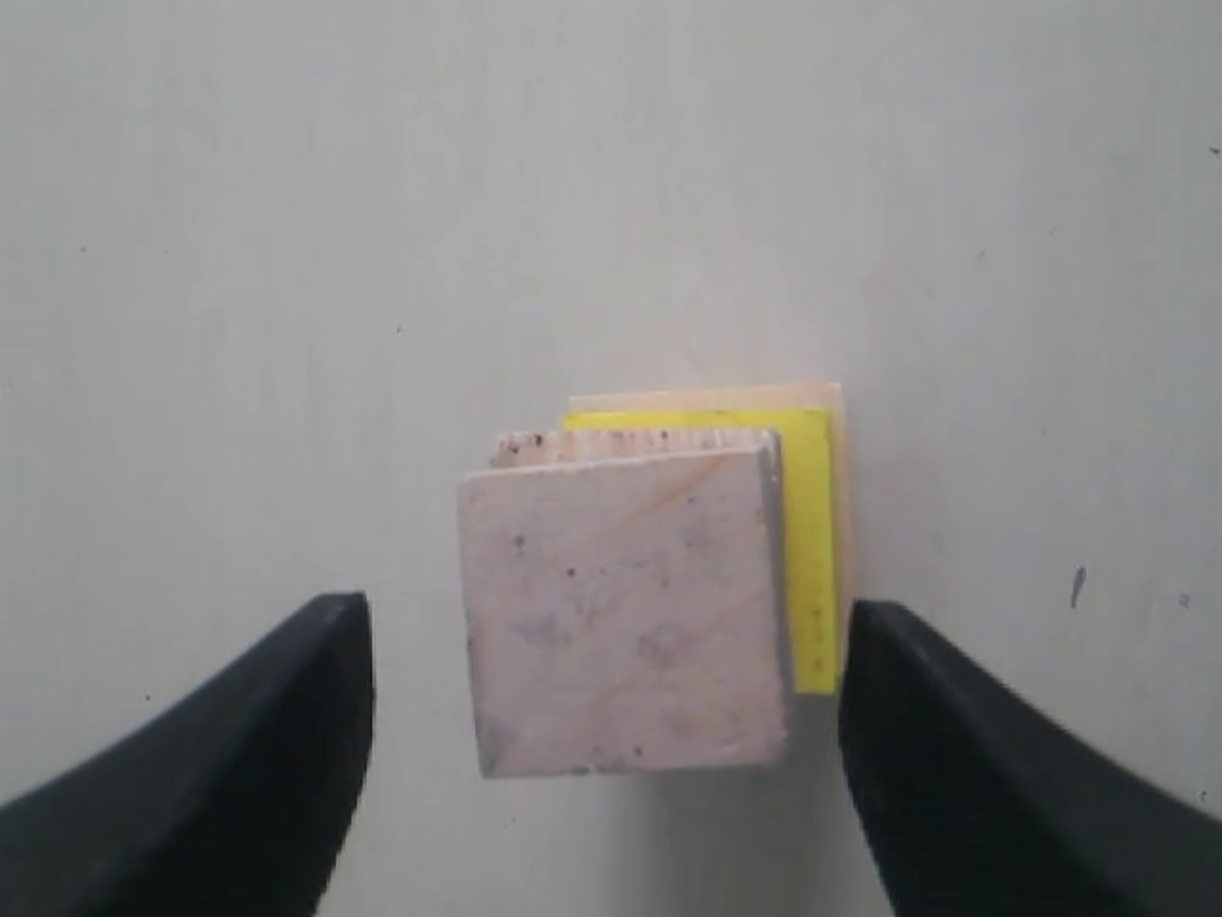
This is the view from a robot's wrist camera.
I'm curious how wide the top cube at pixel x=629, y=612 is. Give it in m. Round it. About 0.04 m across.
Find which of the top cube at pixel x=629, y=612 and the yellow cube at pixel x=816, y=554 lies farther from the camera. the yellow cube
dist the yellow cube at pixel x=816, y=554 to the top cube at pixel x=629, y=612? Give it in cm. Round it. Approximately 9 cm.
